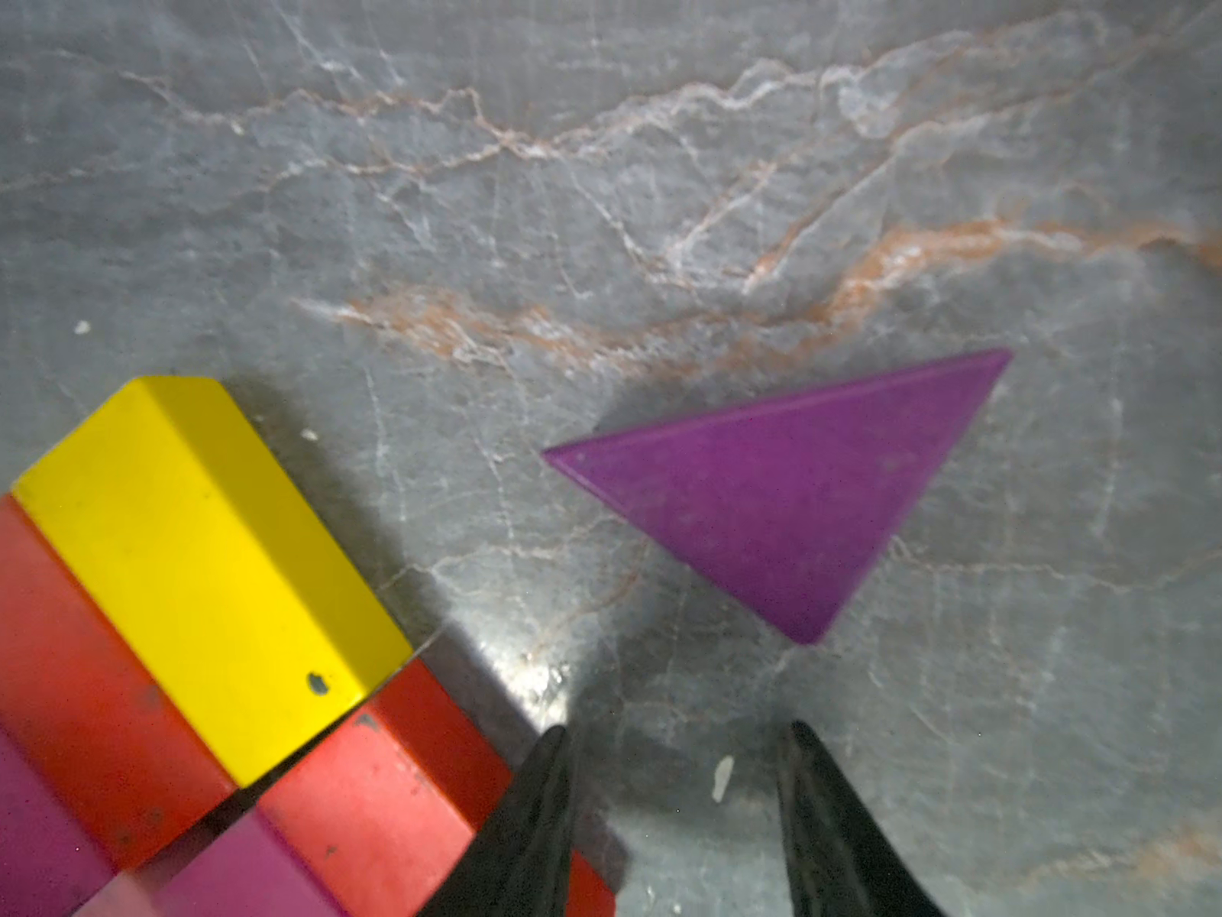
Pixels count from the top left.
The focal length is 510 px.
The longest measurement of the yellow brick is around 0.060 metres.
